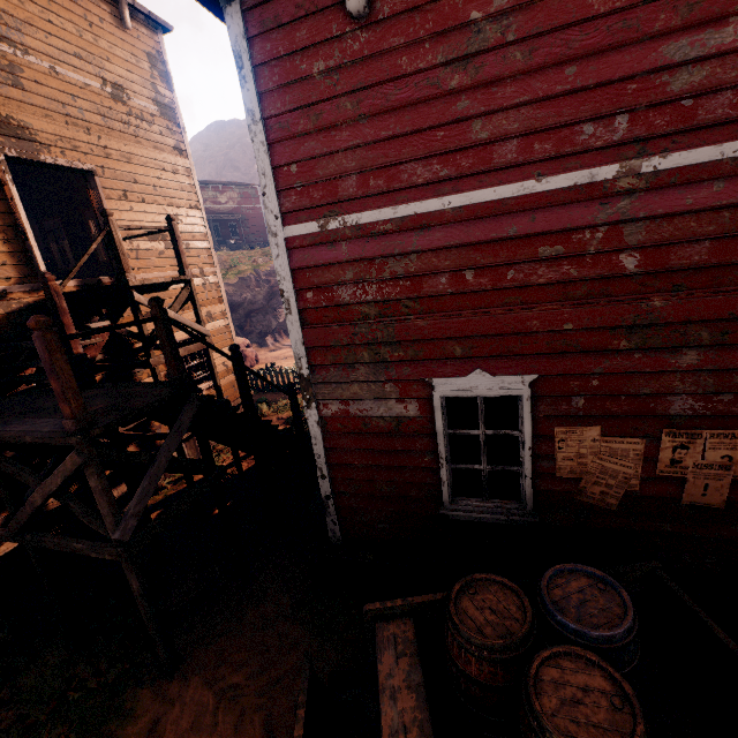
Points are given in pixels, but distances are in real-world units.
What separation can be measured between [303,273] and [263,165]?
111 cm

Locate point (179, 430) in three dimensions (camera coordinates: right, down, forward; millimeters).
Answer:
(-2478, 806, 4820)

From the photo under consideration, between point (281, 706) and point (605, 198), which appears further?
point (281, 706)

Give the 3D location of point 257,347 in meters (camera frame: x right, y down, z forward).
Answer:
(-7.28, -1.39, 24.12)

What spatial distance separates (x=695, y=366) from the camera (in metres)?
3.14

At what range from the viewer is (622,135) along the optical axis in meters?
2.82

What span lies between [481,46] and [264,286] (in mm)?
25219

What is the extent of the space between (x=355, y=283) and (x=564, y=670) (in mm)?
3453

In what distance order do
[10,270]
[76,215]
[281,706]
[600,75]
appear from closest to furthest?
1. [600,75]
2. [281,706]
3. [10,270]
4. [76,215]

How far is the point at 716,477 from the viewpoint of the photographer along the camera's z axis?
3342mm

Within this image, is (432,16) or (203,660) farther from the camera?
(203,660)

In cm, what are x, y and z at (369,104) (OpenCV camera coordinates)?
(1, -234, 326)

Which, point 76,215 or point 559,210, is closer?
point 559,210

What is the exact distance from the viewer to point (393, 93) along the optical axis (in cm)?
319

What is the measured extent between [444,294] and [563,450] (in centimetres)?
196

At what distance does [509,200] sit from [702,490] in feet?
10.5

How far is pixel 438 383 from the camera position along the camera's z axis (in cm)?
385

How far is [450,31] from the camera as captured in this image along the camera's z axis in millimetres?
2945

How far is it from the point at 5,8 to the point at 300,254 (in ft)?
26.3

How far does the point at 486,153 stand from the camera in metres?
3.12

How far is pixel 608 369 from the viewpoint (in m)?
3.35

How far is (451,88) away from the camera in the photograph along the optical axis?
9.99 feet

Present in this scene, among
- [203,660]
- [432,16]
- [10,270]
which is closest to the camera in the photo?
[432,16]
